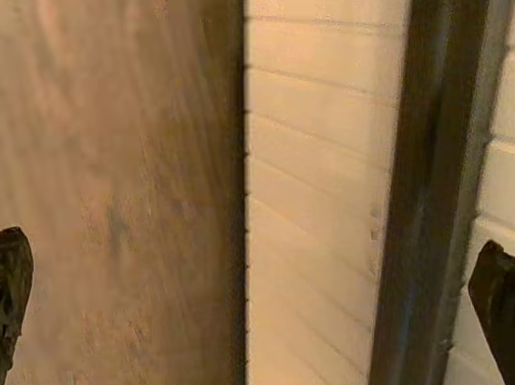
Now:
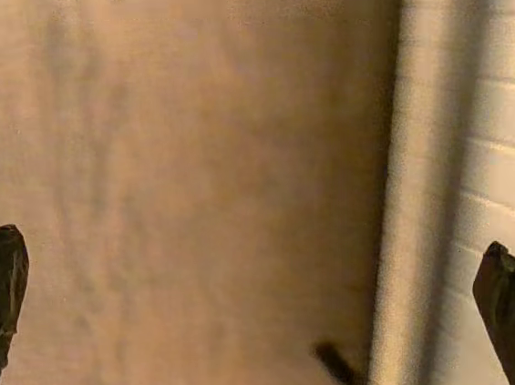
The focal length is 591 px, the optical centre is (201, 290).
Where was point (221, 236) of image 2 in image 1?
[64, 291]
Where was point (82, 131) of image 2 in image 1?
out of view
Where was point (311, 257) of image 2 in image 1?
[178, 307]
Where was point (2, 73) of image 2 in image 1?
out of view
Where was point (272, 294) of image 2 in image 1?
[136, 352]
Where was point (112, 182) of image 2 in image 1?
out of view
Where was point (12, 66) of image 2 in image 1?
out of view
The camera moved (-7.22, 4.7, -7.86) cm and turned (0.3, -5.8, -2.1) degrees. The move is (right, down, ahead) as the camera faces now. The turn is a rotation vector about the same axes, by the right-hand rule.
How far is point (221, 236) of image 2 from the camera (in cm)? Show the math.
Same point in image 1: (64, 291)
Lens distortion: small
Corrected for the turn = (64, 291) rotated by (-0.3, 5.8, 2.1) degrees = (126, 290)
Disparity in x = 126 − 221 = -95 px
Pixels from centre = 126 − 201 = -75 px
Depth = (focal length × move right − pixels from centre × move ahead) ÷ disparity = (591 × (-7.22) − (-75) × (-7.86)) ÷ (-95) = (-4267.02 − 589.5) ÷ (-95) = -4856.52 ÷ (-95) = 51.1 cm
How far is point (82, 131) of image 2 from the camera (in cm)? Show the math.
Same point in image 1: out of view, so can't triangulate
Estimated depth ≈ 44.1 cm
